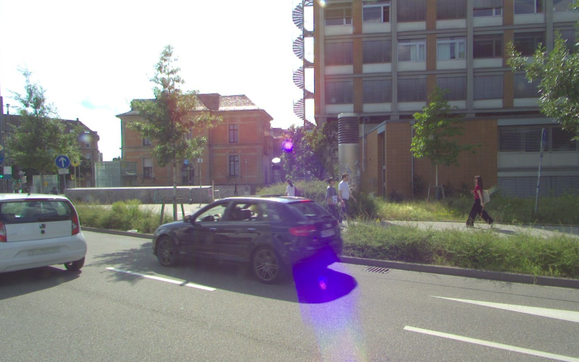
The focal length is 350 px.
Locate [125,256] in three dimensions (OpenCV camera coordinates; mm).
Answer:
(-3869, 1713, 8299)

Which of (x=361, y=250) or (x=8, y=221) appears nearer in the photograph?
(x=8, y=221)

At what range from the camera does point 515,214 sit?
467 inches

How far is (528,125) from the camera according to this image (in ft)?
65.0

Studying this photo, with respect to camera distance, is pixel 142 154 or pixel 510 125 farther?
pixel 142 154

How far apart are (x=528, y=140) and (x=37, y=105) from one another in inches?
1071

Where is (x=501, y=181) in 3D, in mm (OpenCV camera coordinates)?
(12459, 35, 20024)

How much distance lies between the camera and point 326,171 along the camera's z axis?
128 ft

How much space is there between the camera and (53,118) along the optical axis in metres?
18.9

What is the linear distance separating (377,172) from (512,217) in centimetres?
1261

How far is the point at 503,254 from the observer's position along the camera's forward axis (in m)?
6.22

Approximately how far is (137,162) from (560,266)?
141 ft

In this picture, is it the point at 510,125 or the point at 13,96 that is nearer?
the point at 13,96

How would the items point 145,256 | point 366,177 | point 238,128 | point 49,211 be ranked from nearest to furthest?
point 49,211 → point 145,256 → point 366,177 → point 238,128

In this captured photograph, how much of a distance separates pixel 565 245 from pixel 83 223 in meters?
8.91

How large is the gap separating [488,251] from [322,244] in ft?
10.6

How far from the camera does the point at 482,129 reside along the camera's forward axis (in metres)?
20.2

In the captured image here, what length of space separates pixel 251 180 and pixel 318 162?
19.4 m

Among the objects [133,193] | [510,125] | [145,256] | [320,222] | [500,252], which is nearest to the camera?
[320,222]

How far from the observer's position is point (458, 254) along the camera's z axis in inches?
255

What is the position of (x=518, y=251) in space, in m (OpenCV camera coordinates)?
(4.13, 1.23, 6.12)

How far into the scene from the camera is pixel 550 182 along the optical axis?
19528mm

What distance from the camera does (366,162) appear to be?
1098 inches
